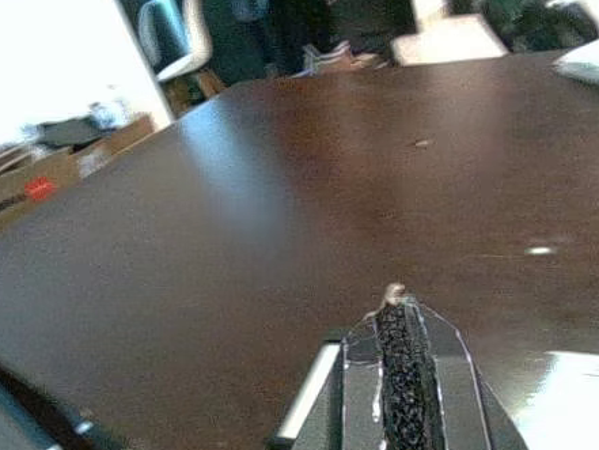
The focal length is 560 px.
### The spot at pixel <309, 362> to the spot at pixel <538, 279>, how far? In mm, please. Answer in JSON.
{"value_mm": 164}

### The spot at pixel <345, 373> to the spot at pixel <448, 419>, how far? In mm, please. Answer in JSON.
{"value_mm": 19}

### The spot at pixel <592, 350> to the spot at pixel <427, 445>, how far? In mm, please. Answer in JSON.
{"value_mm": 274}

